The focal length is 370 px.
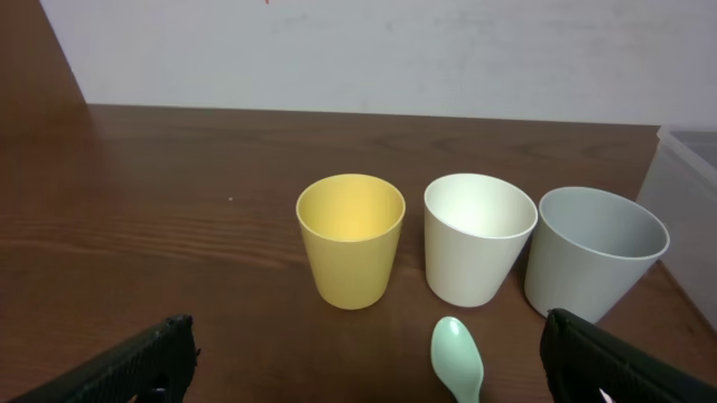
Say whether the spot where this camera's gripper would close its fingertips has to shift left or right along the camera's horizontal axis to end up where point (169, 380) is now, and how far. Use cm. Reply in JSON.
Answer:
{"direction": "left", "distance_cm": 4.4}

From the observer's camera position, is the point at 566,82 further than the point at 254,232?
Yes

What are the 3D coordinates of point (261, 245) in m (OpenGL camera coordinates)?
(-0.092, -0.040, -0.339)

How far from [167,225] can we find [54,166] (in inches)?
8.98

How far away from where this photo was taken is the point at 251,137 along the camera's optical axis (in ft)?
1.741

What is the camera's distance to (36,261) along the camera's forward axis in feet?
1.045

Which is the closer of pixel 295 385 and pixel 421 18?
pixel 295 385

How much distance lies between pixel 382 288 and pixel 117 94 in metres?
0.607

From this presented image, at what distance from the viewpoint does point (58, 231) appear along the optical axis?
1.155 feet

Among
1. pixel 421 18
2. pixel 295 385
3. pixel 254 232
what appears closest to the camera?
pixel 295 385

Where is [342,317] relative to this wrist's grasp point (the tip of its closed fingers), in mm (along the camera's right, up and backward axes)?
(-13, -54, -181)

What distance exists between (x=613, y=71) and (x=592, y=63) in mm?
38

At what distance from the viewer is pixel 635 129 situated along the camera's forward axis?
584mm

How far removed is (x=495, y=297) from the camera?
0.296 meters

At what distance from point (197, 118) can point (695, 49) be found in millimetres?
754

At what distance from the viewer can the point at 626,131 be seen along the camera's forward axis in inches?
22.65

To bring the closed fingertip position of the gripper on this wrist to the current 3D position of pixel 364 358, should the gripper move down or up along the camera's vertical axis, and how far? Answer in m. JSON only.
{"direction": "down", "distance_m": 0.073}

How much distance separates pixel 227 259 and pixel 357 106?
1.204 feet

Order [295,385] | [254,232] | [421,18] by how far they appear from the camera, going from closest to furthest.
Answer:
[295,385] → [254,232] → [421,18]

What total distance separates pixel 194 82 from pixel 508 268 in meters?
0.567

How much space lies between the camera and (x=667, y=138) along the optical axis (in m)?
0.315

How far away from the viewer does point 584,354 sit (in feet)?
0.246

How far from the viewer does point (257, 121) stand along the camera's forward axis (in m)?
0.578

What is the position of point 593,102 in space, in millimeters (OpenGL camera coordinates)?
(372, 160, -576)

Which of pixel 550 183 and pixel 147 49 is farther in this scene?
pixel 147 49

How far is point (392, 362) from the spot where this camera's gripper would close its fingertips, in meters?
0.170

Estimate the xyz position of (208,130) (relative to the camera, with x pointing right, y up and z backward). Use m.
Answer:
(-0.229, 0.109, -0.547)
